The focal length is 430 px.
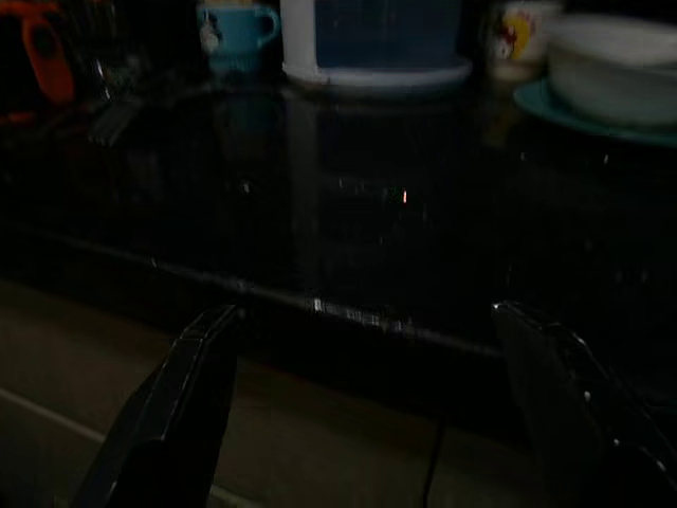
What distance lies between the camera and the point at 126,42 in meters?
0.527

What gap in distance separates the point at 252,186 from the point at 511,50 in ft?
1.295

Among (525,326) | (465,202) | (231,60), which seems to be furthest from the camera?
(231,60)

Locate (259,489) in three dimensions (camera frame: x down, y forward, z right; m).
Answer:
(0.173, 0.316, -0.060)

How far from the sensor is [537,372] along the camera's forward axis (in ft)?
0.278

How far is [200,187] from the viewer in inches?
10.26

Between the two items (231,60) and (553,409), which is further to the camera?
(231,60)

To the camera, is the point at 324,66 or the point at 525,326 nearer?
the point at 525,326

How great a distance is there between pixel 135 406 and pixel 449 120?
0.370 meters

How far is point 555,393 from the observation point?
0.256 feet

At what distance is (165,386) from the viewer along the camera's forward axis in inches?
2.89

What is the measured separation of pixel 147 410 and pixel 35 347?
13.97 inches

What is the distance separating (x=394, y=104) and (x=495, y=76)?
17.6 cm

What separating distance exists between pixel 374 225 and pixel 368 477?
15.0 centimetres

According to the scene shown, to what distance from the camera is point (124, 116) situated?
347 mm

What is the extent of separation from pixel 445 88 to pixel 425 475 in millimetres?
392

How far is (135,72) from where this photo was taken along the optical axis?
0.486 metres

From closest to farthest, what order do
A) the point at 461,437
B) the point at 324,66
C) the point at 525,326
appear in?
the point at 525,326 < the point at 461,437 < the point at 324,66

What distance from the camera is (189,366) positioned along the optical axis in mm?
77

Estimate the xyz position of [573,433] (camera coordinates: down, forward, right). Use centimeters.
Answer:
(3.0, 7.2, 3.9)

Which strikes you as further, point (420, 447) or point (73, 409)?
point (73, 409)

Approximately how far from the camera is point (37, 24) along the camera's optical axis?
0.365 m

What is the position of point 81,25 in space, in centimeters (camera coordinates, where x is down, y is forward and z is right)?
(-27.8, 52.5, -31.8)
